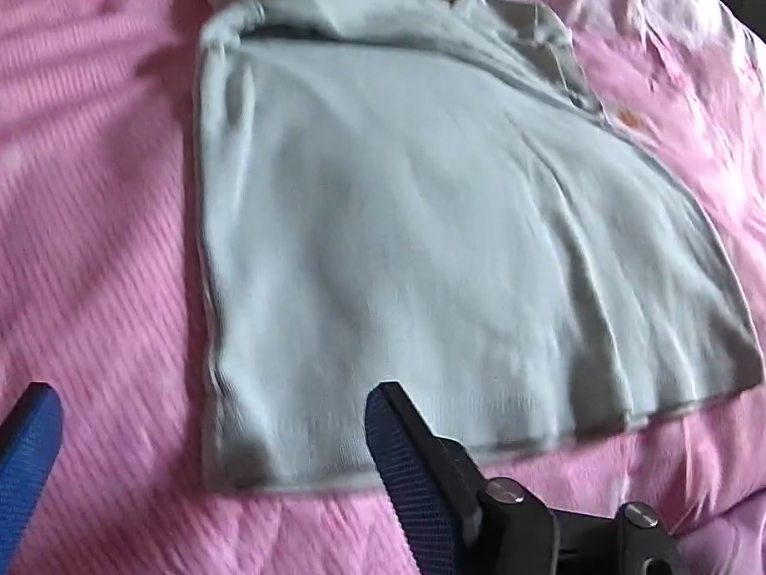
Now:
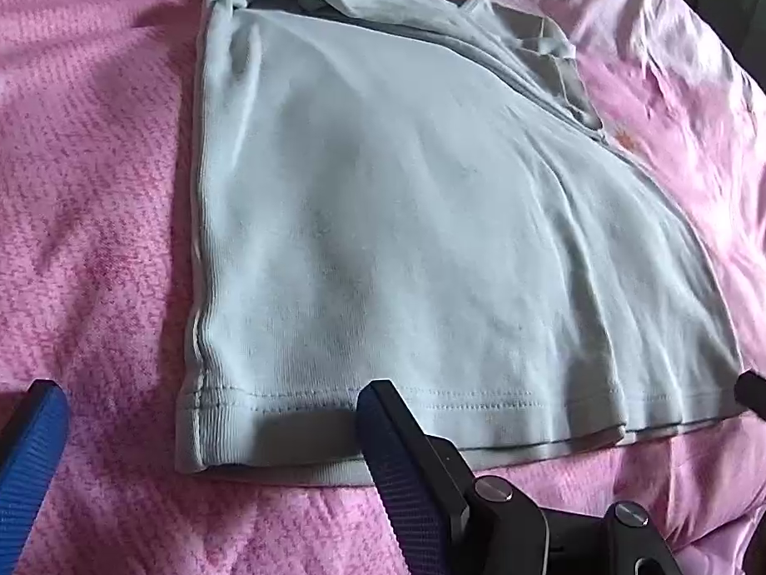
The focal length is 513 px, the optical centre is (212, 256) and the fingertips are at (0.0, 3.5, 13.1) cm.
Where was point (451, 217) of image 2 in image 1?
[444, 235]
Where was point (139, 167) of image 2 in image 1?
[150, 221]
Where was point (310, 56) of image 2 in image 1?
[302, 91]
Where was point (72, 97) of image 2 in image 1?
[85, 160]
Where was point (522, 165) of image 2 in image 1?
[516, 169]
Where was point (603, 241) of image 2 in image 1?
[603, 232]
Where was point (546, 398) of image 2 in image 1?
[548, 396]
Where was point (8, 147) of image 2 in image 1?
[33, 217]
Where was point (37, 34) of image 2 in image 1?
[45, 98]
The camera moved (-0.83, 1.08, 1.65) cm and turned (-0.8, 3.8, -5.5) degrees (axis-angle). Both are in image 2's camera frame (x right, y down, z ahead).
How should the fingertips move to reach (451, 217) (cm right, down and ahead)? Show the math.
Match in image 1: (444, 235)
Lens distortion: large, but it has little effect on this depth
Without the rotation = (444, 235) rotated by (0.8, -3.8, 5.5) degrees = (406, 249)
Disparity in x = 406 - 451 = -45 px
Pixels from centre = 406 - 212 = 194 px
Depth = (focal length * move right - pixels from centre * move ahead) / disparity = (513 * (-0.83) - 194 * 1.65) / (-45) = (-425.79 - 320.1) / (-45) = -745.89 / (-45) = 16.6 cm
Right of the camera: about 8.4 cm
Down from the camera: about -1.4 cm
Offset = (right, down, depth) - fingertips = (8.4, -1.4, 16.6) - (0.0, 3.5, 13.1) = (8.4, -4.9, 3.5) cm
Would closing now pinch that exact spot? no
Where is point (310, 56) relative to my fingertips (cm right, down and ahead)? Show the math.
Match in image 1: (302, 91)
Lens distortion: too large to triangulate
Depth: about 18.9 cm
Right of the camera: about 3.9 cm
Down from the camera: about -7.9 cm
Offset = (right, down, depth) - fingertips = (3.9, -7.9, 18.9) - (0.0, 3.5, 13.1) = (3.9, -11.4, 5.8) cm
Would closing now pinch that exact spot? no
